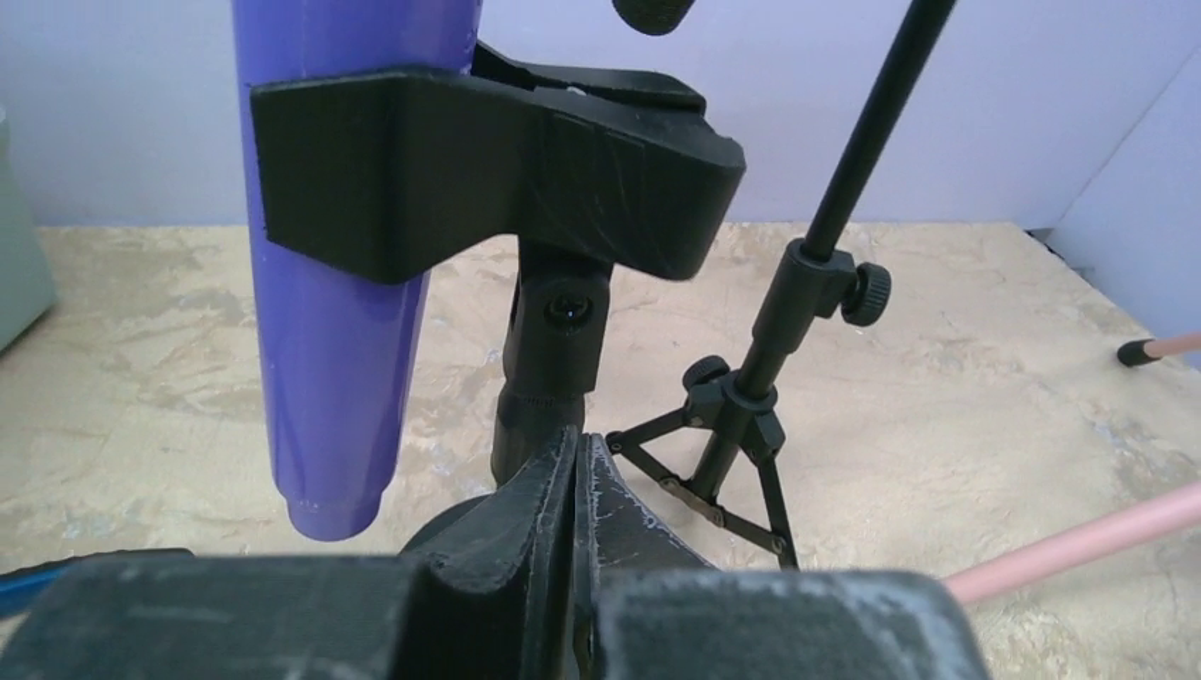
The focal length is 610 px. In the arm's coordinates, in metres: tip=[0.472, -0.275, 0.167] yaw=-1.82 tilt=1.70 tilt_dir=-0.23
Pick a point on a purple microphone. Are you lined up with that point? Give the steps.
Purple microphone: at (347, 284)
Where the gripper would land, going straight down: (578, 443)
Error right in the image ~ -0.046 m
Error up in the image ~ -0.011 m (measured parallel to the ground, though from here the point appears above the landing spot)
Image right, in the arm's axes = (cos(yaw), sin(yaw)) = (cos(-1.82), sin(-1.82)) = (-0.247, -0.969)
Image up, in the arm's axes = (-sin(yaw), cos(yaw)) = (0.969, -0.247)
Move = error right * image right + error up * image up = -0.046 * (-0.247, -0.969) + (-0.011) * (0.969, -0.247) = (0.001, 0.047) m
New position = tip + move = (0.472, -0.275) + (0.001, 0.047) = (0.473, -0.228) m
Length of the move = sqrt(0.001**2 + 0.047**2) = 0.047 m
Lined up (within 0.02 m)? 0.047 >= 0.02, so no
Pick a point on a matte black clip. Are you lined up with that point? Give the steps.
Matte black clip: at (567, 157)
Where the gripper would land, going straight down: (578, 443)
Error right in the image ~ -0.011 m
Error up in the image ~ -0.001 m
Image right, in the arm's axes = (cos(yaw), sin(yaw)) = (cos(-1.82), sin(-1.82)) = (-0.247, -0.969)
Image up, in the arm's axes = (-sin(yaw), cos(yaw)) = (0.969, -0.247)
Move = error right * image right + error up * image up = -0.011 * (-0.247, -0.969) + (-0.001) * (0.969, -0.247) = (0.002, 0.011) m
New position = tip + move = (0.472, -0.275) + (0.002, 0.011) = (0.474, -0.264) m
Length of the move = sqrt(0.002**2 + 0.011**2) = 0.011 m
Lined up (within 0.02 m)? 0.011 < 0.02, so yes
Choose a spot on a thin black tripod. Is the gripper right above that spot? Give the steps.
Thin black tripod: at (723, 441)
Where the gripper would land, going straight down: (578, 443)
Error right in the image ~ 0.068 m
Error up in the image ~ 0.073 m
Image right, in the arm's axes = (cos(yaw), sin(yaw)) = (cos(-1.82), sin(-1.82)) = (-0.247, -0.969)
Image up, in the arm's axes = (-sin(yaw), cos(yaw)) = (0.969, -0.247)
Move = error right * image right + error up * image up = 0.068 * (-0.247, -0.969) + 0.073 * (0.969, -0.247) = (0.054, -0.084) m
New position = tip + move = (0.472, -0.275) + (0.054, -0.084) = (0.526, -0.359) m
Length of the move = sqrt(0.054**2 + (-0.084)**2) = 0.100 m
Lined up (within 0.02 m)? 0.100 >= 0.02, so no
